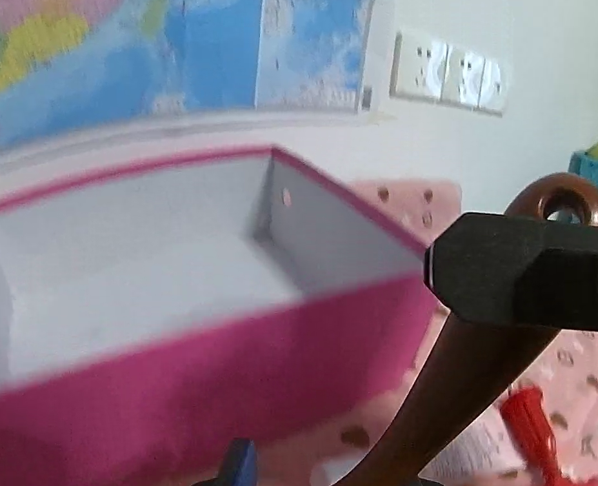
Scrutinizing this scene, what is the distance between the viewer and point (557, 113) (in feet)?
2.12

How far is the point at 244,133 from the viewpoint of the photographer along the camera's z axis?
41.0 cm

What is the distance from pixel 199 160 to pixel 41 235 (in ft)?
0.53

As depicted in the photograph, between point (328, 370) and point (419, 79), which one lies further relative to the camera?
point (419, 79)

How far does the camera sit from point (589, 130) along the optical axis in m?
0.73

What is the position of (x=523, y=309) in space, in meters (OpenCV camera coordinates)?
(0.031, 0.008, 0.048)

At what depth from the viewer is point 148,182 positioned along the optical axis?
13.64 inches

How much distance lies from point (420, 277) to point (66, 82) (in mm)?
335

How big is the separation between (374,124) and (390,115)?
2.7 centimetres

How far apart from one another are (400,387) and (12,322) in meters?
0.34

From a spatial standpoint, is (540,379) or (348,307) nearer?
(348,307)

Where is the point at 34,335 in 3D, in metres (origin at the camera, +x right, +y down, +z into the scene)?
(-0.228, 0.063, 0.280)

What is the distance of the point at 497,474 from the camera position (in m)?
0.20

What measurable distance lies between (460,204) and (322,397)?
17.53 inches

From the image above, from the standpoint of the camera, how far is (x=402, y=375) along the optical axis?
0.854 feet

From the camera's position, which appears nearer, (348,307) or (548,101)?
(348,307)

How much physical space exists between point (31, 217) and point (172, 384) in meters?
0.25

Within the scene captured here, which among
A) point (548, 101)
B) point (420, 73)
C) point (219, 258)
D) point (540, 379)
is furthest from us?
point (548, 101)

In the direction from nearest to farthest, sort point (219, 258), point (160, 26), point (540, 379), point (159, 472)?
1. point (159, 472)
2. point (540, 379)
3. point (160, 26)
4. point (219, 258)

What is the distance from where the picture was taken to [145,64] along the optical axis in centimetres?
32.7

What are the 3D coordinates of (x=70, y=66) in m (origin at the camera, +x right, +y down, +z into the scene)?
(-0.200, -0.173, 0.292)

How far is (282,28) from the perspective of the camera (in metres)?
0.37

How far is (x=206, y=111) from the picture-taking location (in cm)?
37.8
